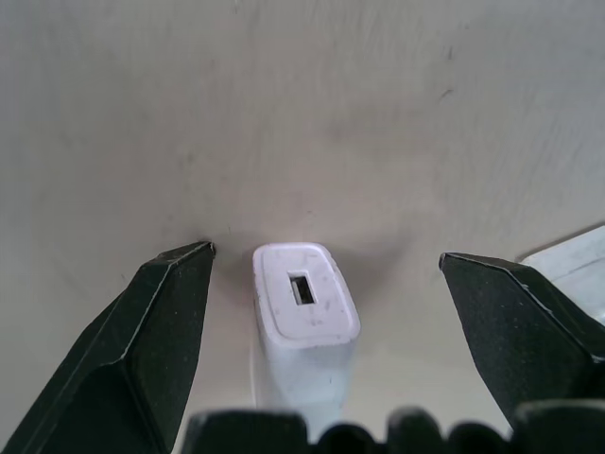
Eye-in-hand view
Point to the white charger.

<304, 303>

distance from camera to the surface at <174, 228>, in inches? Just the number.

4.0

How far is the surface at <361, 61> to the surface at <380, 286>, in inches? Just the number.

2.9

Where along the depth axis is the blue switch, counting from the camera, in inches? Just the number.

Not in frame

